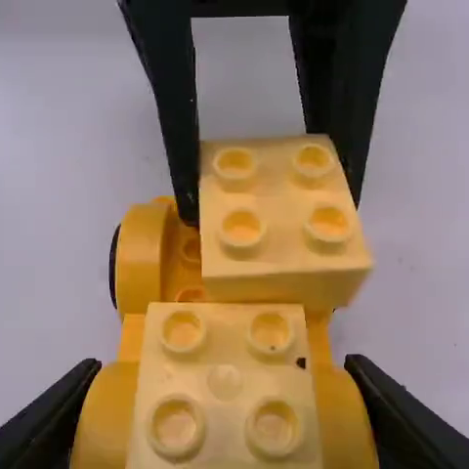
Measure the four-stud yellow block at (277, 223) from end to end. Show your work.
Actual size ≈ 3.3 cm
Edge pixels: (201, 227), (359, 220)
Apparent size = √((359 - 201)² + (227 - 220)²) = 158 px
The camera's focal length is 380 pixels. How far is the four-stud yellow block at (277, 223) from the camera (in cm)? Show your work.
Depth = focal length · actual size / apparent size = 380 · 3.3 / 158 = 7.9 cm
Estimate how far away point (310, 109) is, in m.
0.110
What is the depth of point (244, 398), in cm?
6.6
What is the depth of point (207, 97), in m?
0.189
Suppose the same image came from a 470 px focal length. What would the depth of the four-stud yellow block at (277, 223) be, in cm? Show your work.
Depth = focal length · actual size / apparent size = 470 · 3.3 / 158 = 9.8 cm
